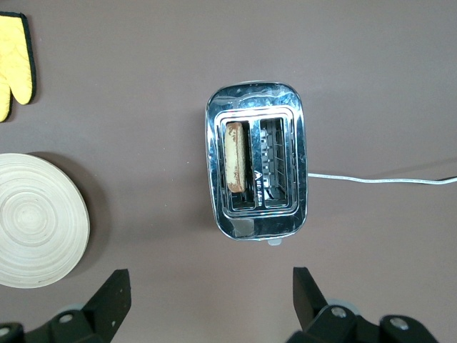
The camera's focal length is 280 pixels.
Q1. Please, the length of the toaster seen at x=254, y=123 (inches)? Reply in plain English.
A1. In the real world, the longest dimension of the toaster seen at x=254, y=123 is about 9.7 inches.

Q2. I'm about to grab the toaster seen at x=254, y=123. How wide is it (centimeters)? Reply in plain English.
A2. The span of the toaster seen at x=254, y=123 from edge to edge is 15.3 centimeters.

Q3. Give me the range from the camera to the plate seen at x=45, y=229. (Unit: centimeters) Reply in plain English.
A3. In camera coordinates, the plate seen at x=45, y=229 has a depth of 62.2 centimeters.

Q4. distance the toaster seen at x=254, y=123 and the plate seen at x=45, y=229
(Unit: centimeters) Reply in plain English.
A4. The toaster seen at x=254, y=123 and the plate seen at x=45, y=229 sit about 54.0 centimeters from each other.

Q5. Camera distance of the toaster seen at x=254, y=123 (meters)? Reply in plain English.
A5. In this image, the depth of the toaster seen at x=254, y=123 is roughly 0.418 meters.

